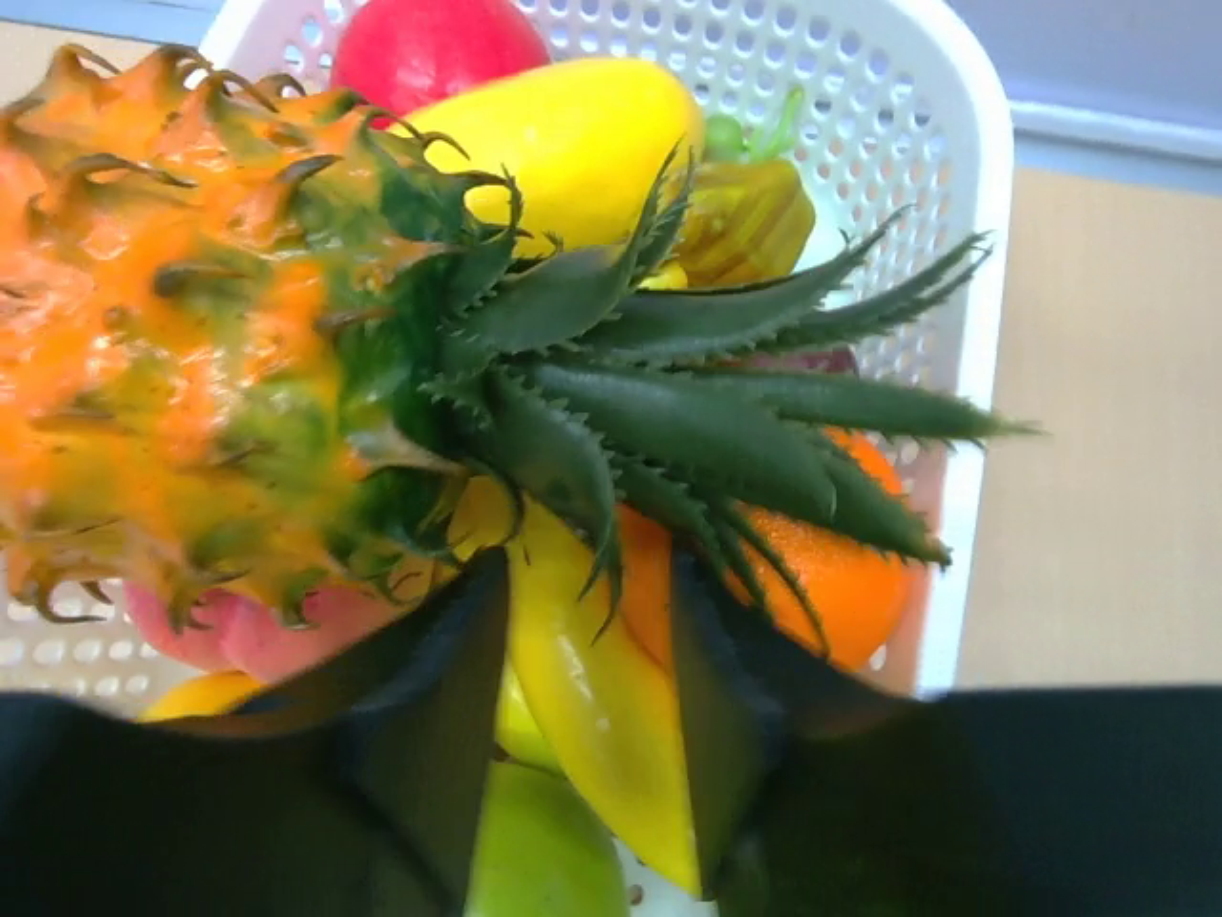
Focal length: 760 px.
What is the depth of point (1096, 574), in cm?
26.7
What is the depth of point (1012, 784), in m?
0.031
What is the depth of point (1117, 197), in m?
0.313
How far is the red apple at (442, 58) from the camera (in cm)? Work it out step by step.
Real size ≈ 6.9 cm
Endpoints: (335, 58), (548, 58)
Apparent size = 548 - 335 = 213 px
Depth = focal length * real size / apparent size = 760 * 6.9 / 213 = 24.6 cm
